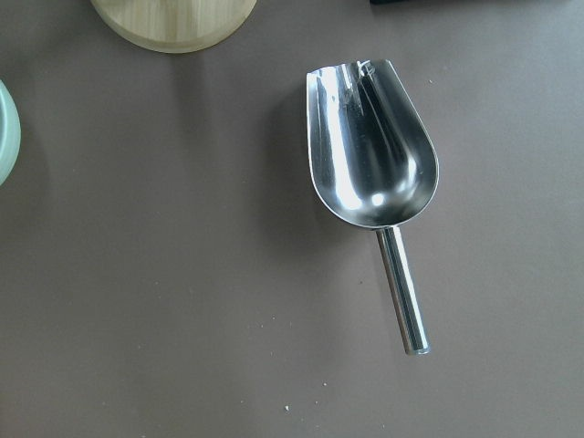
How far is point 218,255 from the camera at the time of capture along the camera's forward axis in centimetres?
35.1

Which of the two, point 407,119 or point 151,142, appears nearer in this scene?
point 407,119

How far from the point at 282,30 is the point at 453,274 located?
0.834 ft

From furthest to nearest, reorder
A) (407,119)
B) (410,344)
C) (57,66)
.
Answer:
(57,66) > (407,119) > (410,344)

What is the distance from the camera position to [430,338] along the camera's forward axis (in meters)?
0.36

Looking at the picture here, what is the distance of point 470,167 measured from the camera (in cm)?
36.3

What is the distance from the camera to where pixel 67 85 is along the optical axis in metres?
0.35

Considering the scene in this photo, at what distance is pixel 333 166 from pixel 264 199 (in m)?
0.07

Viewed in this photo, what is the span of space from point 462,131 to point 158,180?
262mm

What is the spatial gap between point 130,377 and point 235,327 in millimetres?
95

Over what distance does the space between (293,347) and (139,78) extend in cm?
25.9

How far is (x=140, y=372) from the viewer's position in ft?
1.13

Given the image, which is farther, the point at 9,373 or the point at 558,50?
the point at 558,50

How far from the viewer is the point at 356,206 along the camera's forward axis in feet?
1.07

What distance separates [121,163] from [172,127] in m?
0.05

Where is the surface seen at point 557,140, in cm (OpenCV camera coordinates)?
(23.1, -6.8, 36.8)

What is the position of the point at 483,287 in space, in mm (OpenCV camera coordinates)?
(162, 60, 360)

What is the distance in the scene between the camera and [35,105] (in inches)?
13.69

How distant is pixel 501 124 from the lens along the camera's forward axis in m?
0.37

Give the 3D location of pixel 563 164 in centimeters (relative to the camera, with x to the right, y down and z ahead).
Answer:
(23.6, -4.6, 36.7)

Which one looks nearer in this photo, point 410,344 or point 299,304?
point 410,344

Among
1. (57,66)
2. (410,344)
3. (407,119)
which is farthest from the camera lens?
(57,66)

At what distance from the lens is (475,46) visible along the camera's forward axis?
36.7cm
